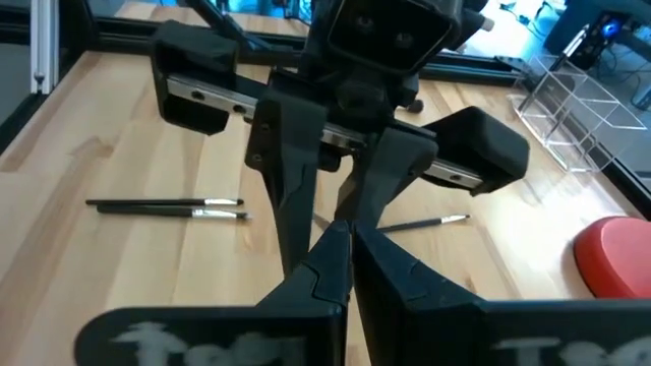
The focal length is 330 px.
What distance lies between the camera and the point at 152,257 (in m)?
0.275

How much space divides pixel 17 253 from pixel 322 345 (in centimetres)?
33.2

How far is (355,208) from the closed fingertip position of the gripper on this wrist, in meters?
0.037

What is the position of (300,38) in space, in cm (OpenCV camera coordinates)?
(-3.8, -23.6, 55.1)

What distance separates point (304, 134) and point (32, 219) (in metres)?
0.285

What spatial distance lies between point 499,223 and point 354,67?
288 mm

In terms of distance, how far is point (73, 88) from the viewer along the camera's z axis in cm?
40.4

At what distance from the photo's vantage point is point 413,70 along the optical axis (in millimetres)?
159

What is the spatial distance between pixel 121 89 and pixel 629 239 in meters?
0.602

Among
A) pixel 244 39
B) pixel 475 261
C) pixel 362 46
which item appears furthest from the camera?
pixel 244 39

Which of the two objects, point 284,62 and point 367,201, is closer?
point 367,201

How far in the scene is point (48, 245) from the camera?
0.878 ft

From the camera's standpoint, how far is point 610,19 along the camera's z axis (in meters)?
2.531

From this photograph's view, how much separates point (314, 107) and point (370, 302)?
0.283ft

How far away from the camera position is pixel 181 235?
0.961ft

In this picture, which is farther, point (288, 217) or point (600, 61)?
point (600, 61)

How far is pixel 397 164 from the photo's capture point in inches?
5.91

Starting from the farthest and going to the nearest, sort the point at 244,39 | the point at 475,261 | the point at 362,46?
the point at 244,39 > the point at 475,261 > the point at 362,46

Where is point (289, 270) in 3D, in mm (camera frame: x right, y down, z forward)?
(-13, 35, 128)

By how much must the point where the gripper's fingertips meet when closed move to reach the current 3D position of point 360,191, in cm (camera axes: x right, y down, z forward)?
(0.6, -1.3, 3.8)

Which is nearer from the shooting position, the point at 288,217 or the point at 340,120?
the point at 288,217

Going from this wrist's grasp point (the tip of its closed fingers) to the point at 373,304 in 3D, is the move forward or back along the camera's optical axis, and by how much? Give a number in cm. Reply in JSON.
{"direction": "back", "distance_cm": 3.2}

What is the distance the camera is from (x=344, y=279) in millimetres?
68

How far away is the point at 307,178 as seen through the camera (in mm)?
139

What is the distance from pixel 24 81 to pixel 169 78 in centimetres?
39.2

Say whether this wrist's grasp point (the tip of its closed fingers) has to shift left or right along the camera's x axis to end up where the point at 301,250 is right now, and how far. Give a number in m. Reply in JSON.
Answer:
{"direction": "left", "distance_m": 0.019}

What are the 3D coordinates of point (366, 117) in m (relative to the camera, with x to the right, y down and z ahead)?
(0.022, -0.031, 0.167)
